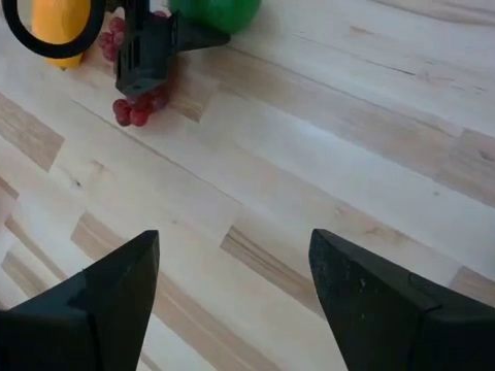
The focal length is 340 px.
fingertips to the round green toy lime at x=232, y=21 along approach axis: 8.0 in
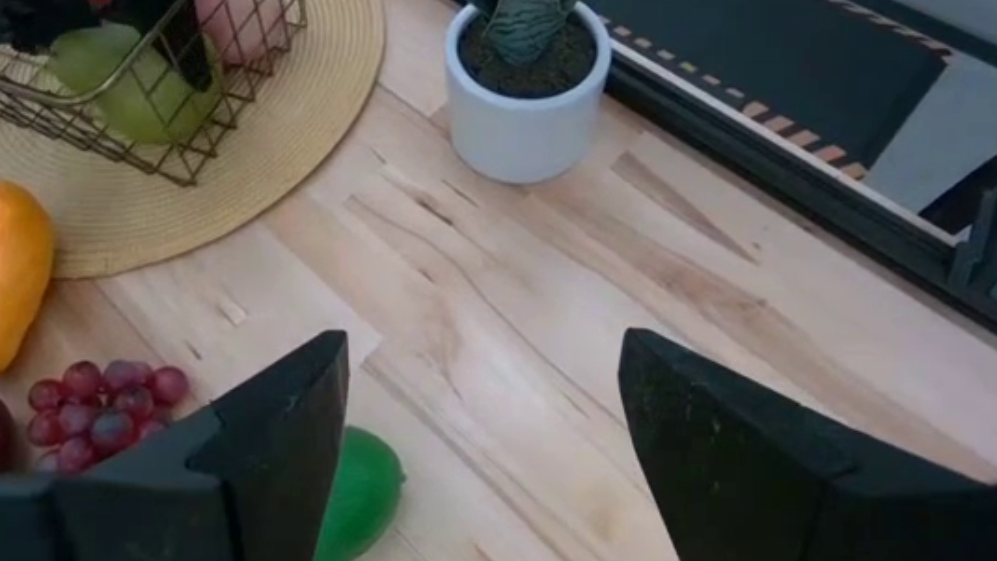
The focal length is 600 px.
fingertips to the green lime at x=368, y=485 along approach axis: 4.5 in
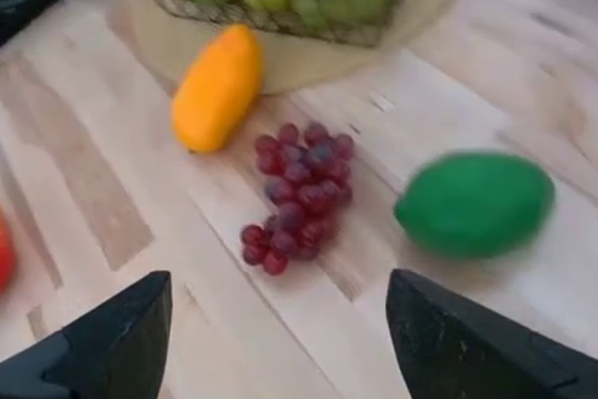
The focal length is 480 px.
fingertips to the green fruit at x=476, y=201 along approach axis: 6.3 in
